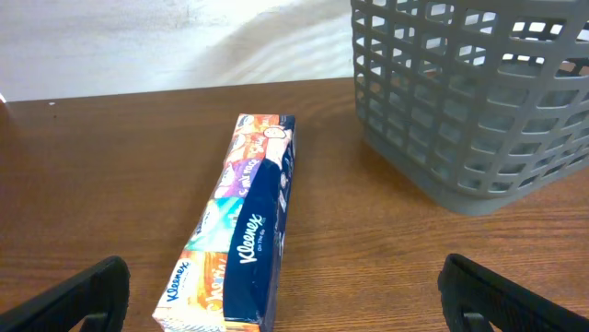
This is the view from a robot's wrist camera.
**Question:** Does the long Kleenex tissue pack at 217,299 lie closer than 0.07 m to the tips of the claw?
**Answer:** No.

